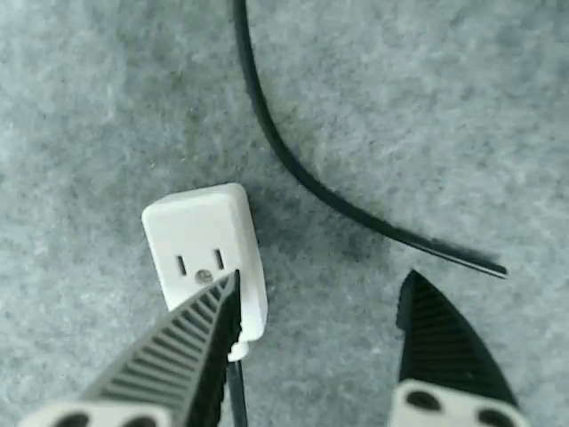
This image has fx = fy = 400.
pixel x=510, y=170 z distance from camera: 5 inches.
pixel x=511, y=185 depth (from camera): 5 inches.
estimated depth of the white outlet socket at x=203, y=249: 5 inches.
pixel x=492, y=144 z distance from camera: 5 inches.
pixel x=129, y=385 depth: 3 inches.
